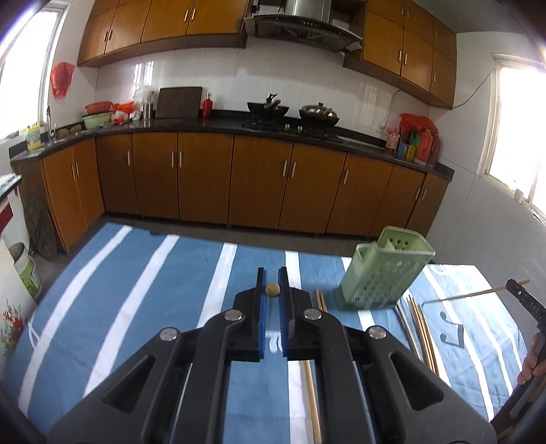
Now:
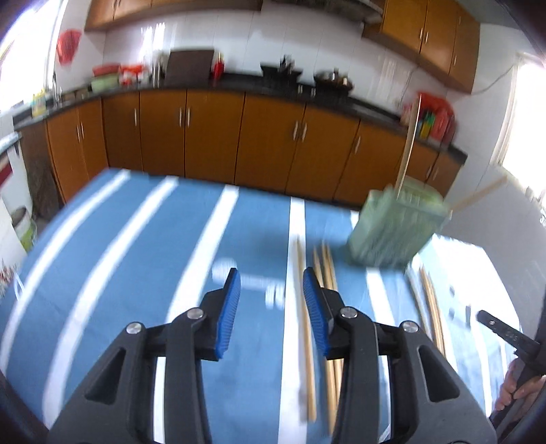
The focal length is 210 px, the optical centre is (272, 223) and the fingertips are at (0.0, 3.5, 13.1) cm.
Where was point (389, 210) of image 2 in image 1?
[376, 260]
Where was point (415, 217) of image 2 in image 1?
[400, 263]
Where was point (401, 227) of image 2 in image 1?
[388, 272]
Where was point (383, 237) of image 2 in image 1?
[372, 282]
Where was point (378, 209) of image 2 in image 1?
[366, 260]
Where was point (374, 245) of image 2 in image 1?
[365, 289]
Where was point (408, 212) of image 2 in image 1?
[392, 260]
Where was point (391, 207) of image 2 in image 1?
[377, 257]
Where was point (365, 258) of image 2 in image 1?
[356, 301]
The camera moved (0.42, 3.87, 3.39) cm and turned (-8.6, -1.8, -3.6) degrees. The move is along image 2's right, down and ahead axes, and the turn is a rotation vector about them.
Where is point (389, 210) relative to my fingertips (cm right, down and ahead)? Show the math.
Match in image 1: (376, 260)
Lens distortion: too large to triangulate
Depth by eye ≈ 23.6 cm
Right of the camera ≈ 14.8 cm
Down from the camera ≈ -1.5 cm
Offset = (right, down, depth) - fingertips = (14.8, -1.5, 23.6) - (0.0, 3.5, 13.1) = (14.8, -5.0, 10.5) cm
Between the fingers? no
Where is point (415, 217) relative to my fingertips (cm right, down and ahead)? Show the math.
Match in image 1: (400, 263)
Lens distortion: too large to triangulate
Depth by eye ≈ 23.9 cm
Right of the camera ≈ 19.7 cm
Down from the camera ≈ -0.8 cm
Offset = (right, down, depth) - fingertips = (19.7, -0.8, 23.9) - (0.0, 3.5, 13.1) = (19.7, -4.3, 10.8) cm
Between the fingers? no
